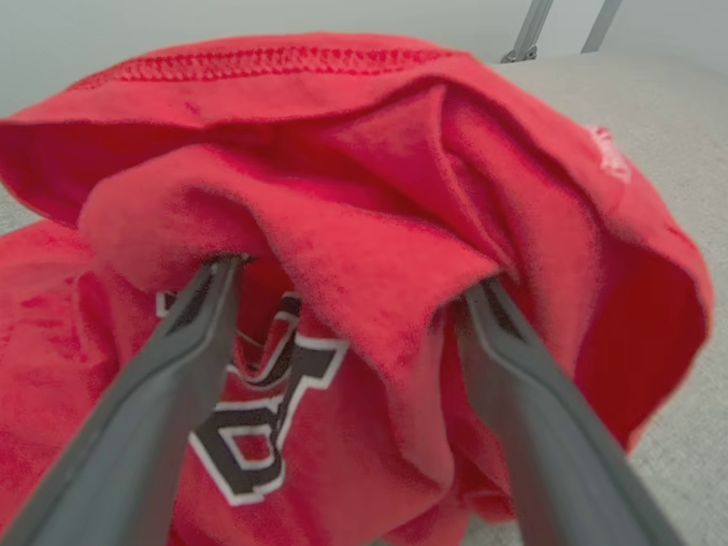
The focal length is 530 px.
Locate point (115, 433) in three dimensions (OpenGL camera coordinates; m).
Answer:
(-0.033, -0.021, -0.069)

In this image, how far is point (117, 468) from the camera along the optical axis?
0.214ft

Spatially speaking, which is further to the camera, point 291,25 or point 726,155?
point 291,25

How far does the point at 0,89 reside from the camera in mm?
531

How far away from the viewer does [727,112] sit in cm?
57.4

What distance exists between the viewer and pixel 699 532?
211 millimetres

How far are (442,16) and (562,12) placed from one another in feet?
1.016

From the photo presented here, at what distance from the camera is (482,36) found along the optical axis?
37.78 inches

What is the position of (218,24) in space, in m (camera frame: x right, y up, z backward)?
(-0.183, 0.313, -0.632)

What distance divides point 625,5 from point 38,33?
929mm

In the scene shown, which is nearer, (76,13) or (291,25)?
(76,13)

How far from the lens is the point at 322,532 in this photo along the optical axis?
129 mm

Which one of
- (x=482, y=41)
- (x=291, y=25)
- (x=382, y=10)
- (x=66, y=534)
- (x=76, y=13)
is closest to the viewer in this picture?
(x=66, y=534)

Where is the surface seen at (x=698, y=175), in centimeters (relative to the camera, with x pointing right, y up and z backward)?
(27.0, 7.9, -42.0)

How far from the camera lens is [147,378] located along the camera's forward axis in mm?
77

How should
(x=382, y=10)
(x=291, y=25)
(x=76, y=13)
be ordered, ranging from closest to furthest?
(x=76, y=13), (x=291, y=25), (x=382, y=10)

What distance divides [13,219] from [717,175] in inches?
19.89

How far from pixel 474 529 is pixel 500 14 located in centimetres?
97.3

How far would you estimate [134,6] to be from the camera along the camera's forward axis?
55.7 centimetres

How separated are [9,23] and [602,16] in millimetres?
949

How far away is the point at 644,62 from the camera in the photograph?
0.705 meters

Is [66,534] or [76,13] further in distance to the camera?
[76,13]

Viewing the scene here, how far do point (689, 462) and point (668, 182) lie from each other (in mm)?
246
